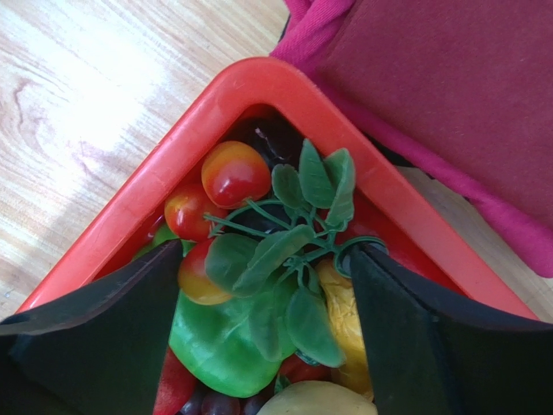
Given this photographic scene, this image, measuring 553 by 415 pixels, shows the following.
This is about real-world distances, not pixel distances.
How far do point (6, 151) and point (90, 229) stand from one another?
10.9 centimetres

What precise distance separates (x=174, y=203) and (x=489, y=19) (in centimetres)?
13.7

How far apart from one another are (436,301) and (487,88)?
104 millimetres

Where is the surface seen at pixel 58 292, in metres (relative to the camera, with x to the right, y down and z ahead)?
(-0.083, 0.032, 0.138)

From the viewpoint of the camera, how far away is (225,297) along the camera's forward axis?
14.1cm

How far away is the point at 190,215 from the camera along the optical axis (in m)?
0.138

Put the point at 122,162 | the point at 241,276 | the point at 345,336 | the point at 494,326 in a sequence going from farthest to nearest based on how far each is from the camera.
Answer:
1. the point at 122,162
2. the point at 345,336
3. the point at 241,276
4. the point at 494,326

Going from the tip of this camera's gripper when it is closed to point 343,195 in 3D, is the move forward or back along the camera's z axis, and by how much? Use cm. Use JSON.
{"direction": "back", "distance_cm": 2.9}

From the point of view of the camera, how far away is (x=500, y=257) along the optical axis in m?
0.233

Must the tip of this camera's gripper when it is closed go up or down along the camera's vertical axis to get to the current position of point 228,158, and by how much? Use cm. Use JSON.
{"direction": "up", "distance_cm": 3.4}

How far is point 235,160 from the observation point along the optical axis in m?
0.131

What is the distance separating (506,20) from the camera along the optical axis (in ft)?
0.465

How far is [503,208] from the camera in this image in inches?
7.13

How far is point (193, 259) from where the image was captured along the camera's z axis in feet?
0.455

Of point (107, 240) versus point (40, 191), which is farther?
point (40, 191)

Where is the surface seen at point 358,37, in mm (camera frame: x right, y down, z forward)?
(30, -62, 136)

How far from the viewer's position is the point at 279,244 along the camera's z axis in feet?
0.408

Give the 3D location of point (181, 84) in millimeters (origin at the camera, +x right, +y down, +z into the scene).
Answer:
(-49, -63, 189)

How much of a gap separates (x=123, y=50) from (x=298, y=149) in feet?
0.358

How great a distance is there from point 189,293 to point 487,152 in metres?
0.135

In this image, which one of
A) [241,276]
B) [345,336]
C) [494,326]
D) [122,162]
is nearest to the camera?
[494,326]

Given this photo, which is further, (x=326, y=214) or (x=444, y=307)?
(x=326, y=214)

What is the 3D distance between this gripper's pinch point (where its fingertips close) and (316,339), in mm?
43

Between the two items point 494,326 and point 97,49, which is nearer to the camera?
point 494,326

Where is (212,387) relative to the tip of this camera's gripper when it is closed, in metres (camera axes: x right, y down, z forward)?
(-0.024, 0.064, 0.016)

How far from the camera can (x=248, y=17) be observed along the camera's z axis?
180 millimetres

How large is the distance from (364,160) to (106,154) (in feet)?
0.469
